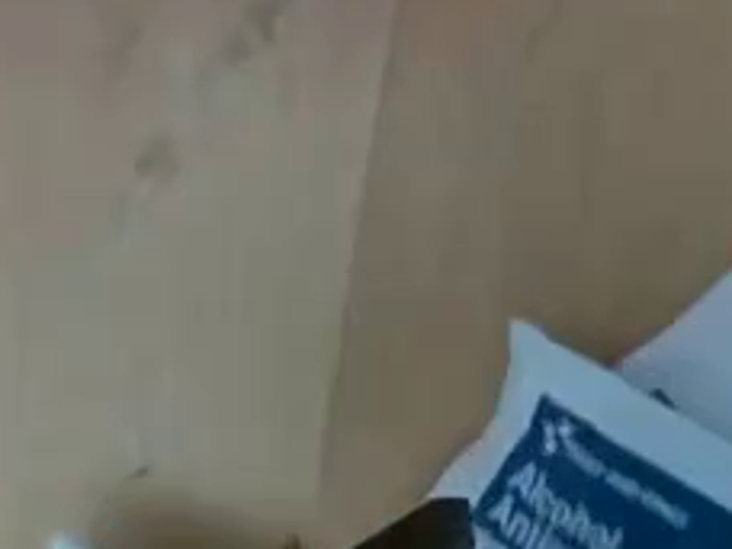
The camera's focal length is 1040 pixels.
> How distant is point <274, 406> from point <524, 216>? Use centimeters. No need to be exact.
4 centimetres.
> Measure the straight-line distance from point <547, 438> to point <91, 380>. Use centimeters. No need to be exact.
5 centimetres.
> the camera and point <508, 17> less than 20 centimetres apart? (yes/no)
Yes.
